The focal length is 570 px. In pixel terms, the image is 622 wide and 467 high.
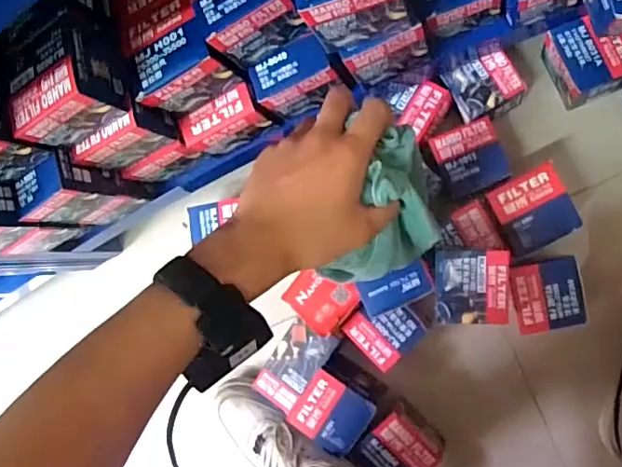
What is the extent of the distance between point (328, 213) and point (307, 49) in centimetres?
22.2

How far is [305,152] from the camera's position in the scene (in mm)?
392

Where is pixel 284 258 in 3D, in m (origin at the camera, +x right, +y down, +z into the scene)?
(-0.017, 0.015, 0.363)

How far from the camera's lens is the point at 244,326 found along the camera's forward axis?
15.01 inches

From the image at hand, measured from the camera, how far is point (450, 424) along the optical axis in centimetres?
65.2

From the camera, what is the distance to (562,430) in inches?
23.96

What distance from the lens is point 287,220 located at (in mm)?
362

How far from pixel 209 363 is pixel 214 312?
0.140ft

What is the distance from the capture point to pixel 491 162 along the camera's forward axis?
1.943ft

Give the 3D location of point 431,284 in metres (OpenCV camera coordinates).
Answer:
(0.116, 0.050, 0.545)

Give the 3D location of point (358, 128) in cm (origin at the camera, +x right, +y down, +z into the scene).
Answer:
(3.1, -7.2, 38.8)

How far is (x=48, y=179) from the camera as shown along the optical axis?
1.636 ft

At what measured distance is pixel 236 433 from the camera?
0.678 m

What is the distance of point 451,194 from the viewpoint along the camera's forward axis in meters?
0.606

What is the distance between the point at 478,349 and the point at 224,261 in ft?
1.322
